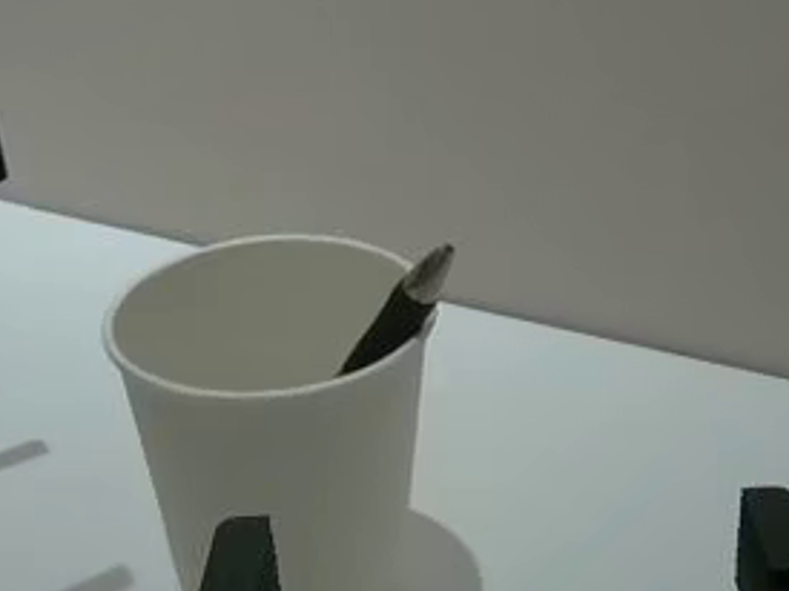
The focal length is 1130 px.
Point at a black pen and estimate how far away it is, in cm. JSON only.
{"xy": [414, 294], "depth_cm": 28.4}
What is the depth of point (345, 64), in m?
0.51
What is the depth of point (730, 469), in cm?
42.9
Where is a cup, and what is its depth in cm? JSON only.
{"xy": [230, 342], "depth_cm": 34.4}
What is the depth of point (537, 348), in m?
0.50
